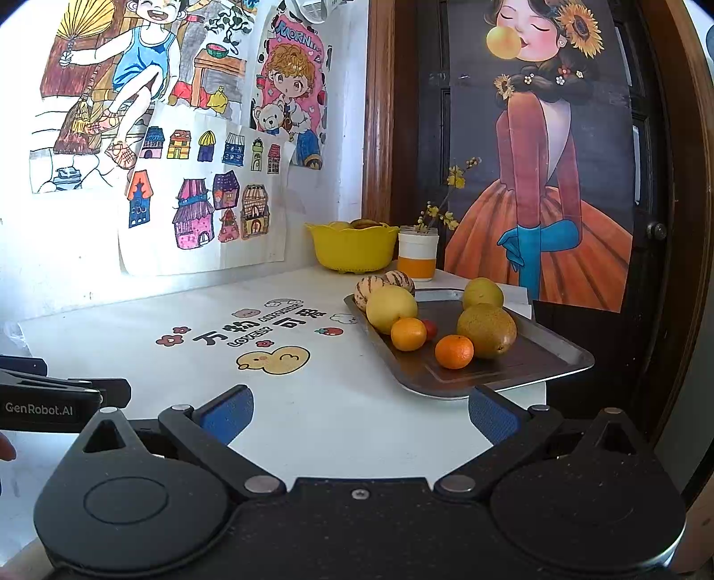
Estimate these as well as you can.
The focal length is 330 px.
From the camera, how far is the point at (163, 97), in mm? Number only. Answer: 359
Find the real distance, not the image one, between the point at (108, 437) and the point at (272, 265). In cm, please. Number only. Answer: 62.4
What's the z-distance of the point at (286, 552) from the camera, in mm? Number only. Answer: 39
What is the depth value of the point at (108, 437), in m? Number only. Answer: 0.065
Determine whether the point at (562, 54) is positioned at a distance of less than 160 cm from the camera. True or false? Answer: true
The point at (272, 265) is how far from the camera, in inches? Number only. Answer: 26.2
